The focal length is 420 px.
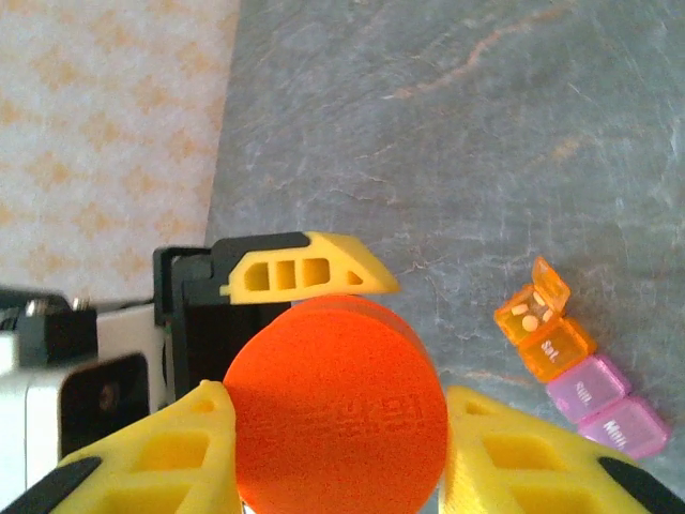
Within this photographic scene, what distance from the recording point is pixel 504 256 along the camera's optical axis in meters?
0.318

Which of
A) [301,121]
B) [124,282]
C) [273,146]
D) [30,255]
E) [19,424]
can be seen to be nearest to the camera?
[19,424]

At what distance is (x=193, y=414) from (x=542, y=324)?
0.268 meters

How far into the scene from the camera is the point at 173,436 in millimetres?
70

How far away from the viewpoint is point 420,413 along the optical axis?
8.1cm

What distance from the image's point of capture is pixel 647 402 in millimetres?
249

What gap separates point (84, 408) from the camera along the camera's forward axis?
4.57 inches

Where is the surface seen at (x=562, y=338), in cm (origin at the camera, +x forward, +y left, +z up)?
(26.5, -13.7, -5.4)

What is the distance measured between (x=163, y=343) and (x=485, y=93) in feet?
0.965

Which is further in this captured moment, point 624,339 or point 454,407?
point 624,339

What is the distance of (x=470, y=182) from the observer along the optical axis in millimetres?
340

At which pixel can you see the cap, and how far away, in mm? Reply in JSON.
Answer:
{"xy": [337, 412], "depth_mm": 82}

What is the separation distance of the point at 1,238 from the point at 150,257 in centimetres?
20.9

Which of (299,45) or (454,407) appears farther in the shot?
(299,45)

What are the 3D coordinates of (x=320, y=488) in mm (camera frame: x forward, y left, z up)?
(82, 5, -47)

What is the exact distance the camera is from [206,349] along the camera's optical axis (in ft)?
0.570

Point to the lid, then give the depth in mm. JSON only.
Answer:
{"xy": [548, 281], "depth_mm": 252}

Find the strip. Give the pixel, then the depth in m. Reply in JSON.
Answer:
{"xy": [578, 364], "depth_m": 0.258}

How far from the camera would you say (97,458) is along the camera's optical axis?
6.3 centimetres

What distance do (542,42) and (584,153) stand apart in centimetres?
9.0
